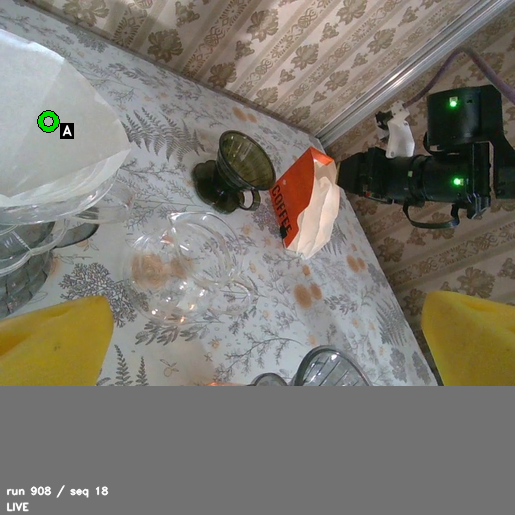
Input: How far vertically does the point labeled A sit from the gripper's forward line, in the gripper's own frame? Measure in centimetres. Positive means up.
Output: 2.9
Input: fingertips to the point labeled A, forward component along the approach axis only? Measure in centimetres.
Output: 11.7
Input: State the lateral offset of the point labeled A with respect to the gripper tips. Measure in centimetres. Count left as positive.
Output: 13.0
